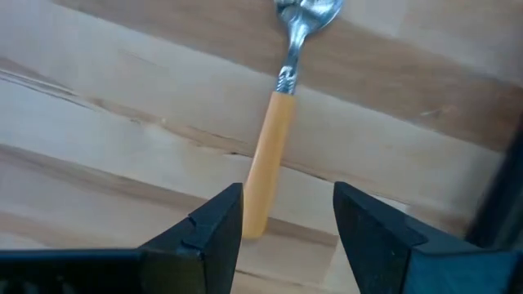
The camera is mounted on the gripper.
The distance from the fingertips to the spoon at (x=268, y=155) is 7 centimeters.
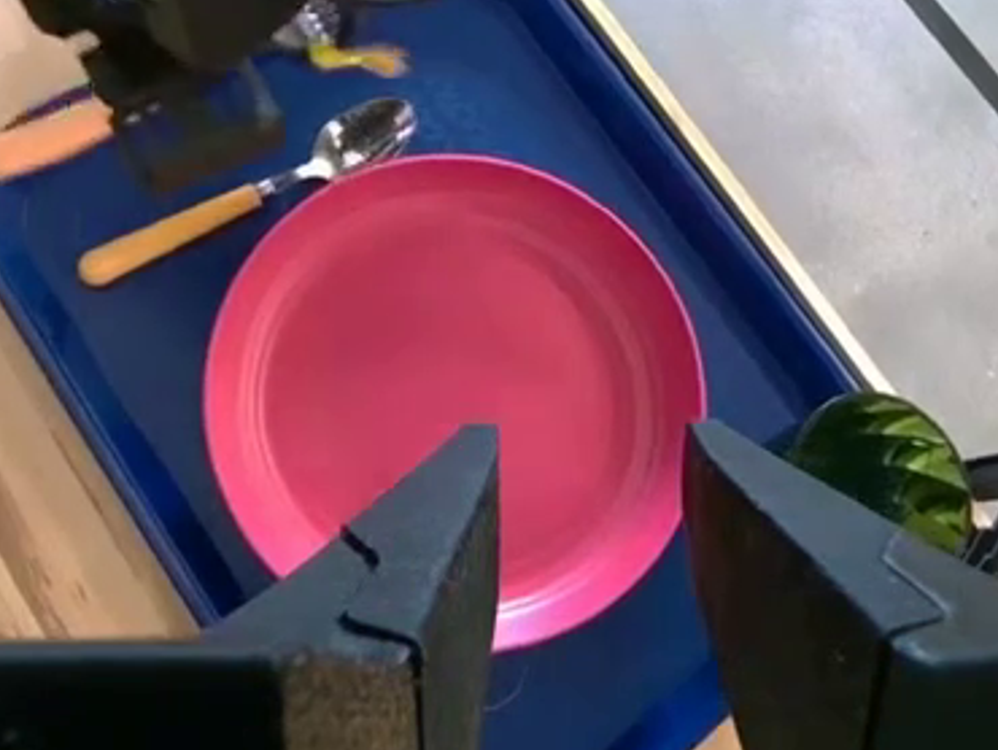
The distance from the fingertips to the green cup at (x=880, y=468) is 33 centimeters.
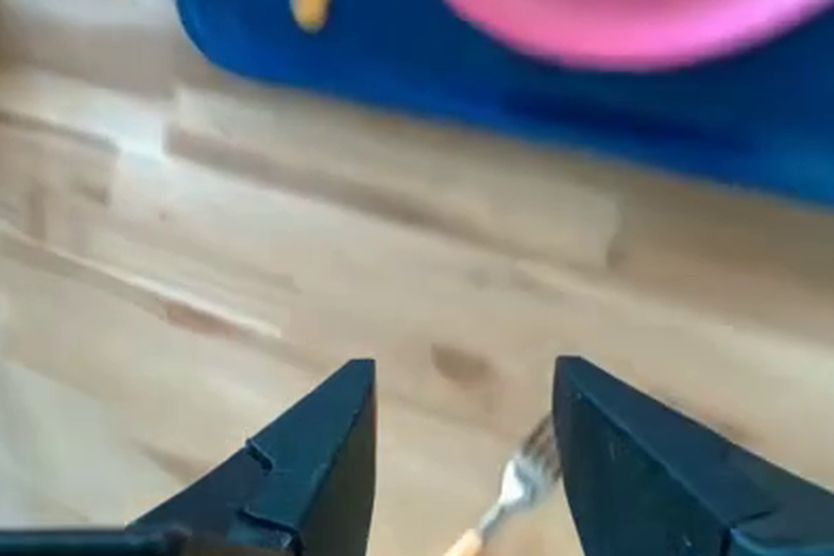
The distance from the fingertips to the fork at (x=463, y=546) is 31 centimeters.
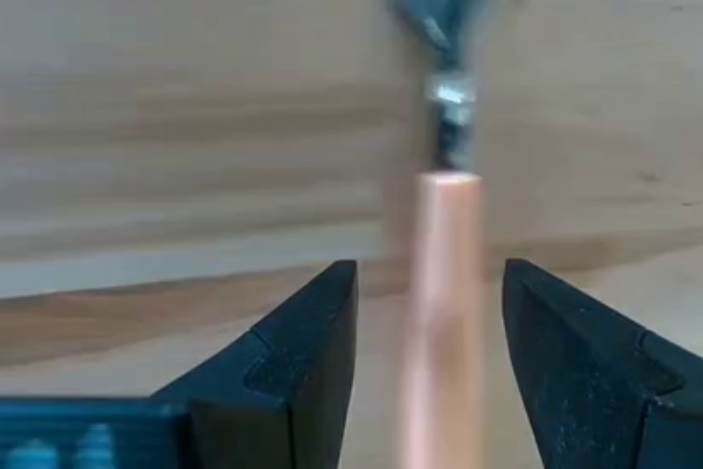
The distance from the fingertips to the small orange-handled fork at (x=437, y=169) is 3 centimeters.
